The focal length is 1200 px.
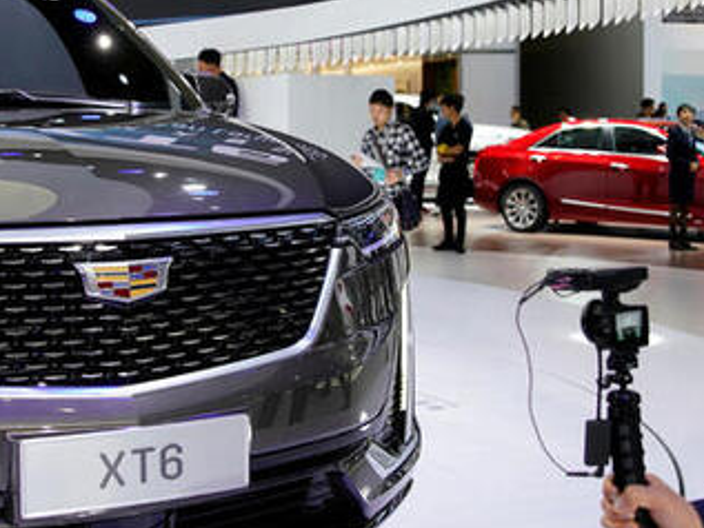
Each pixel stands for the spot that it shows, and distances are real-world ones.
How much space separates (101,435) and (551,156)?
9571mm

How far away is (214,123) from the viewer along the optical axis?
283cm

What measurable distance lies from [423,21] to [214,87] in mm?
4562

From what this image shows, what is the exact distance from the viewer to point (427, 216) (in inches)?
520

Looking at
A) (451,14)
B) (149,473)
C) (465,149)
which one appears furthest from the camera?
(465,149)

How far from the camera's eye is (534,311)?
6.34m

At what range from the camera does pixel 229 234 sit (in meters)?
2.09

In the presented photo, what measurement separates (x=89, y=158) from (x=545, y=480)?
6.07 feet

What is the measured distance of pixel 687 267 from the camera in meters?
8.81

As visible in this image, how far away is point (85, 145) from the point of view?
90.0 inches

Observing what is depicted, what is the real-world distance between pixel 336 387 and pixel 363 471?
0.60 ft

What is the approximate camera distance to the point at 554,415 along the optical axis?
13.8ft

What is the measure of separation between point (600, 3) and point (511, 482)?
13.3ft

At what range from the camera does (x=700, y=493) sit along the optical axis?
340 centimetres

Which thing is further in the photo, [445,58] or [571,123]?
[445,58]

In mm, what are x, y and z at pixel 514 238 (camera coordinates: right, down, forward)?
(1458, -238, 11014)

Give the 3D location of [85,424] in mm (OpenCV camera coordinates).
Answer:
(-419, 253, 1883)

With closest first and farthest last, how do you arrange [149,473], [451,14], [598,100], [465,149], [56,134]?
[149,473], [56,134], [451,14], [465,149], [598,100]

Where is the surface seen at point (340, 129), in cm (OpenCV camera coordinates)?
(-10, -116, 1032)

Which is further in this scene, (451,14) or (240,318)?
(451,14)

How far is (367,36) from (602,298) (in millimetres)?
7076

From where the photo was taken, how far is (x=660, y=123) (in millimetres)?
10741

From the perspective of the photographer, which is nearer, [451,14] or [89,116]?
[89,116]
